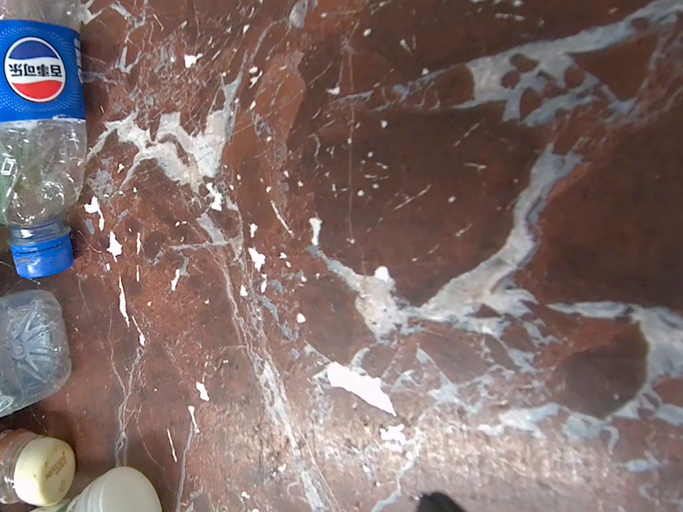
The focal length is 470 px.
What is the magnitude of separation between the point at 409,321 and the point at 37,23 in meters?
0.197

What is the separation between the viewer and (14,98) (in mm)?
177

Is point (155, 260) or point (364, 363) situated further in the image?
point (155, 260)

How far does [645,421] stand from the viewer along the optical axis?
16.9 centimetres

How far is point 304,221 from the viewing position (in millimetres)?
191

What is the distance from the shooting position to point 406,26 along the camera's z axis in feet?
0.567

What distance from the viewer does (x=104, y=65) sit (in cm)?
21.0

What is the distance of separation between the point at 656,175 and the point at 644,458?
76 mm

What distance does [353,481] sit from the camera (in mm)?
197

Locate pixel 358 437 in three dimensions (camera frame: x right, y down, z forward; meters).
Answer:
(0.004, 0.066, 0.194)

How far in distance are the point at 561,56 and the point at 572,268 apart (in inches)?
2.33

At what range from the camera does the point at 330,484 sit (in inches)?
7.87

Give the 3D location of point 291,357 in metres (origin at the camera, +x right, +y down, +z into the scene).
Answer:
(-0.022, 0.040, 0.199)

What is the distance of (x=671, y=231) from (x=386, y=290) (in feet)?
0.255

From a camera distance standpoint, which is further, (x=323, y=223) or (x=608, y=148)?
(x=323, y=223)

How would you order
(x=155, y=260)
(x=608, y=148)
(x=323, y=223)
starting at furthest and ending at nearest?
(x=155, y=260), (x=323, y=223), (x=608, y=148)

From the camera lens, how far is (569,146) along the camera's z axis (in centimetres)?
16.5

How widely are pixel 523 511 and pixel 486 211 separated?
93 mm

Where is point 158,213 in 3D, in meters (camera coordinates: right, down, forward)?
(-0.087, -0.019, 0.211)

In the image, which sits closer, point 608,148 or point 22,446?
point 608,148

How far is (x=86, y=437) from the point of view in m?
0.242

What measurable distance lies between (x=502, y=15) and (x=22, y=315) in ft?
0.768

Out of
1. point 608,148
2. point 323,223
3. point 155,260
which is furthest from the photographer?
point 155,260
